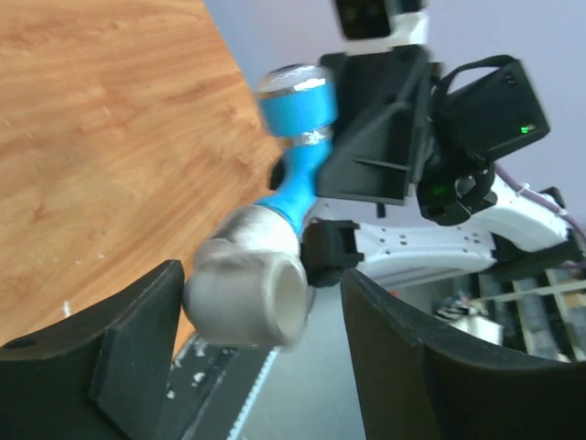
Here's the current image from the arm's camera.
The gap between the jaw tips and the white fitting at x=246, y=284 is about 1.4 cm.
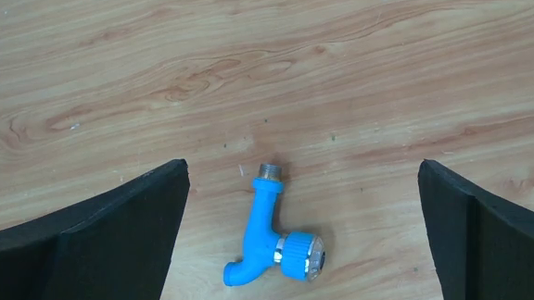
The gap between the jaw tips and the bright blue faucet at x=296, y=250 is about 19.3 cm.
